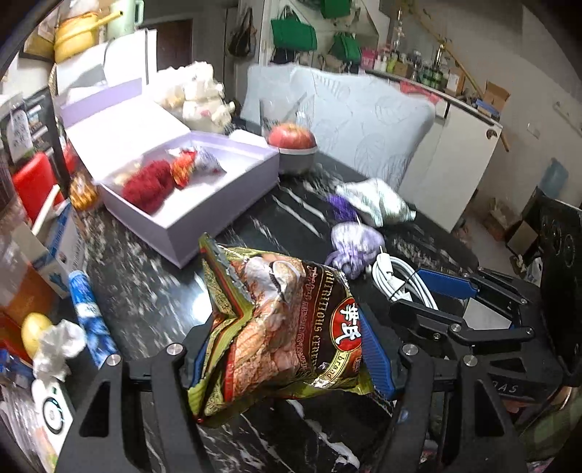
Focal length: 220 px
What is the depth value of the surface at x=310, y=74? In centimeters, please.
It's roughly 52.9 cm from the lens.

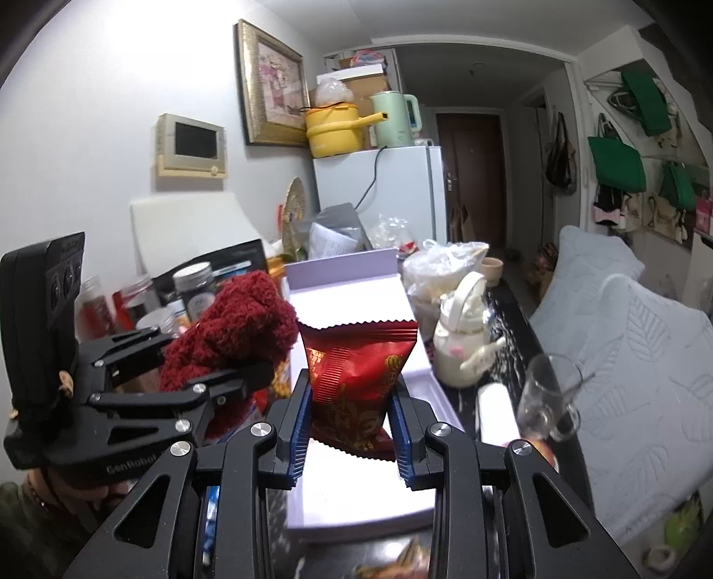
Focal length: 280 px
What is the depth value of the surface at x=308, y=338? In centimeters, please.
It's roughly 11.4 cm from the lens.

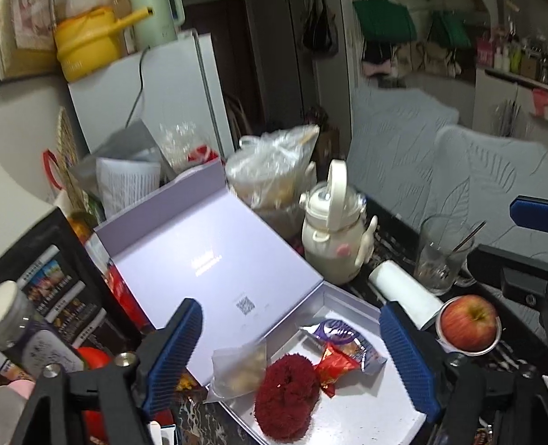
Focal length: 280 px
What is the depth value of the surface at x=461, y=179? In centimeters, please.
It's roughly 48.1 cm from the lens.

